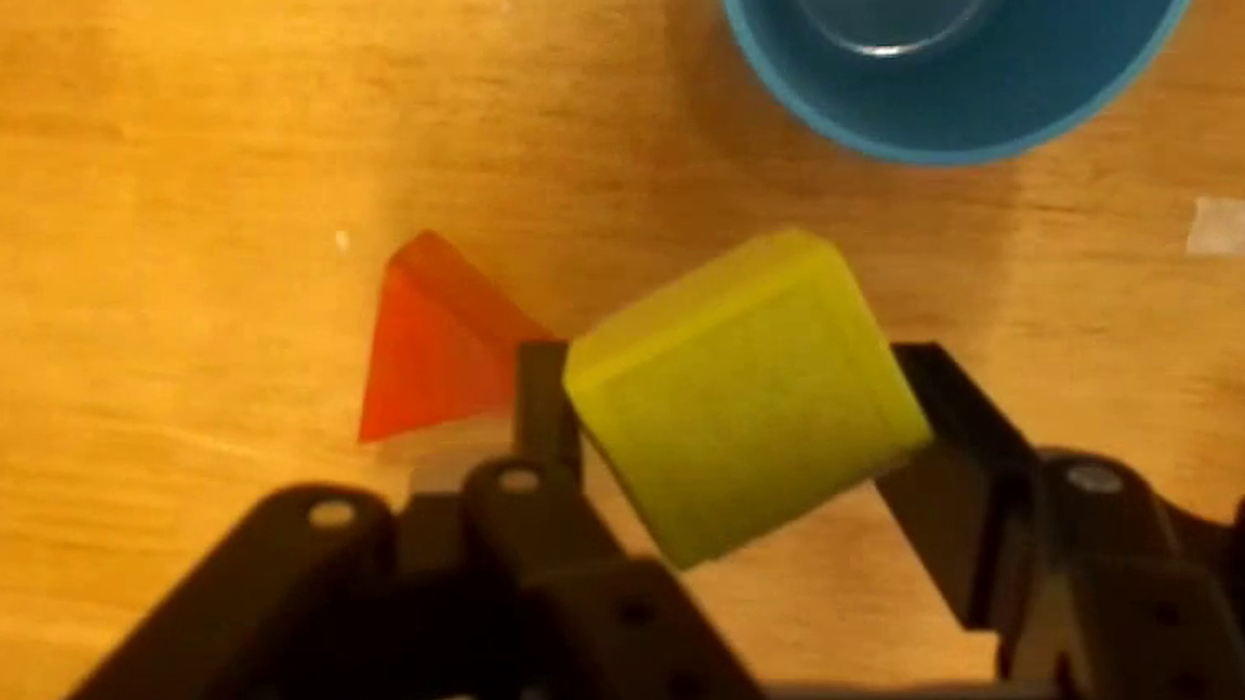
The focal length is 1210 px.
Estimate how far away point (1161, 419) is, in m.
0.29
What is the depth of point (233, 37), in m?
0.32
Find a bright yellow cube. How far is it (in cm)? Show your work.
Position in the image: (736, 386)
Edges: (611, 465), (877, 323)
Size in pixels = sqrt((877 - 611)^2 + (465 - 323)^2) = 302 px
True size: about 3.6 cm
Distance from the camera = focal length * true size / size in pixels = 1210 * 3.6 / 302 = 14.4 cm
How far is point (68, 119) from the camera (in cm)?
32.8
